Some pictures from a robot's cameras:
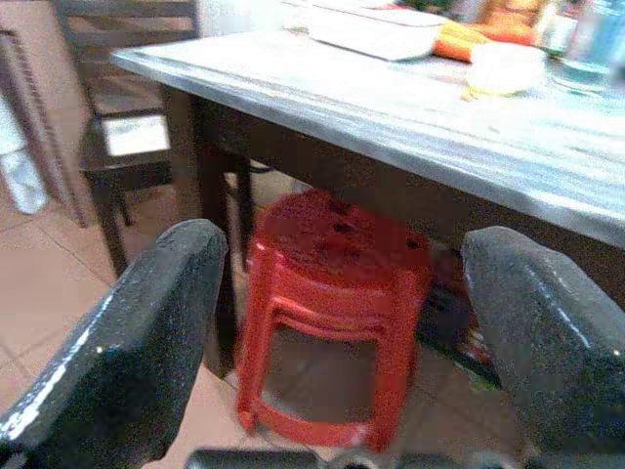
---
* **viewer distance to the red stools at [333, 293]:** 0.57 m
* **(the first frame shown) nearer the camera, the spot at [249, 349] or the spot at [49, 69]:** the spot at [249, 349]
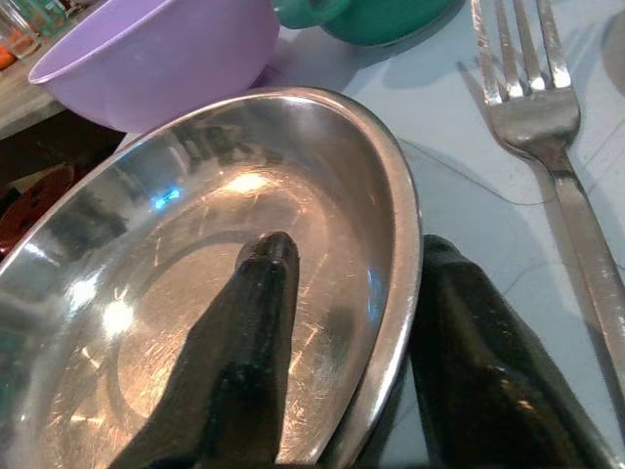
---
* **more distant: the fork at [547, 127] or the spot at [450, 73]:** the spot at [450, 73]
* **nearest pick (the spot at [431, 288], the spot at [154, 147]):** the spot at [431, 288]
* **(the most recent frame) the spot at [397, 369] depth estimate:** 0.06 m
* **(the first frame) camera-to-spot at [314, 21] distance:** 0.64 m
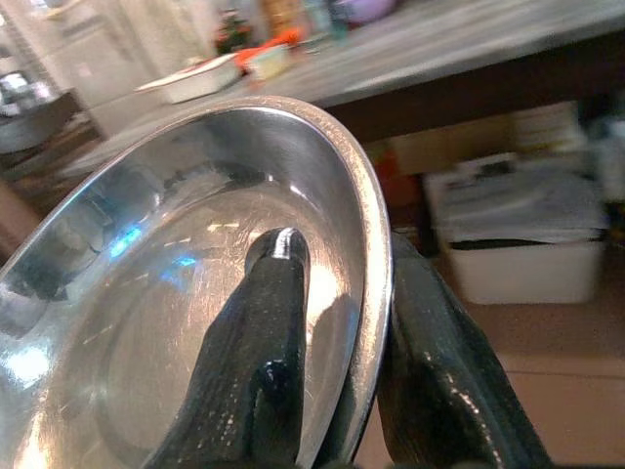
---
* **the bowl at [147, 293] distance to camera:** 0.17 m
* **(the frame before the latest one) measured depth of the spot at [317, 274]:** 0.13 m
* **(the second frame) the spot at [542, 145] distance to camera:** 0.11 m
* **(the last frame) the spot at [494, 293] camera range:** 1.01 m
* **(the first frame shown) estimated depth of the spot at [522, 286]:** 0.07 m
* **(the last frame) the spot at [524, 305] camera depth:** 0.98 m
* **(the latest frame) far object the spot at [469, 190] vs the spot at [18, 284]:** the spot at [469, 190]
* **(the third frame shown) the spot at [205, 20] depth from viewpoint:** 1.24 m
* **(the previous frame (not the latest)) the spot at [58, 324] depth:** 0.17 m
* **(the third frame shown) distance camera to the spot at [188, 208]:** 0.18 m
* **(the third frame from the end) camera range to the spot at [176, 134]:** 0.57 m
